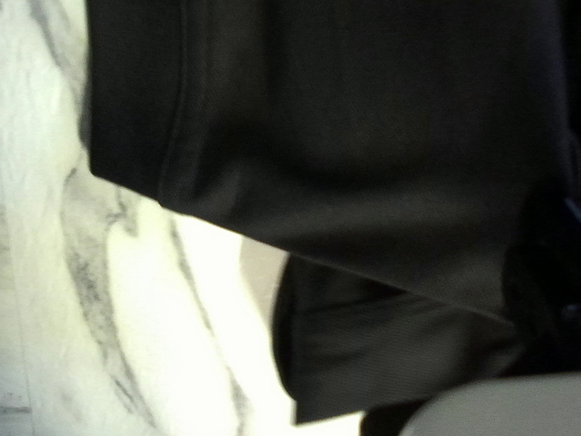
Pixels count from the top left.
The scene depth at the point at (x=477, y=118) is 17.5 centimeters.
The point at (x=162, y=63) has a depth from the camera of 18.9 centimeters.
The camera is separated from the point at (x=363, y=240) by 19.5 centimeters.
The point at (x=298, y=415) appears at a camera distance of 26.1 centimeters.
The z-distance from the camera to the point at (x=341, y=180) is 18.9 centimeters.
Between the point at (x=162, y=63) and the point at (x=477, y=118), the distance is 9.4 centimeters.
From the lens, the point at (x=478, y=208) is about 18.4 centimeters away.
The point at (x=478, y=208) and the point at (x=363, y=240) are 3.6 centimeters apart.
